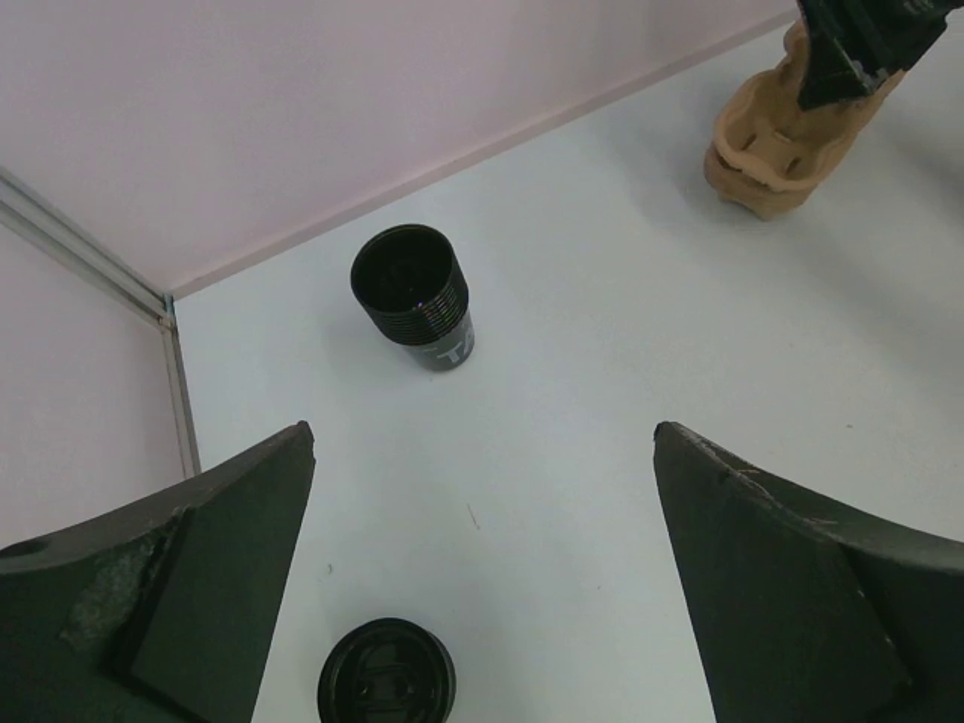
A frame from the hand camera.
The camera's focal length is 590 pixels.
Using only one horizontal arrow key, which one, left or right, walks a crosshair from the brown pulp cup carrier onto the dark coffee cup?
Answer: Left.
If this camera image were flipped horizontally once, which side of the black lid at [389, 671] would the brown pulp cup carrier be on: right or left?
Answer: Left.
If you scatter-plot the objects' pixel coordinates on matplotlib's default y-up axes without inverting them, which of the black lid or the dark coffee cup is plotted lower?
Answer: The dark coffee cup.
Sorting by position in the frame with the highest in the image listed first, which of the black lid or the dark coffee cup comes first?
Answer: The dark coffee cup.
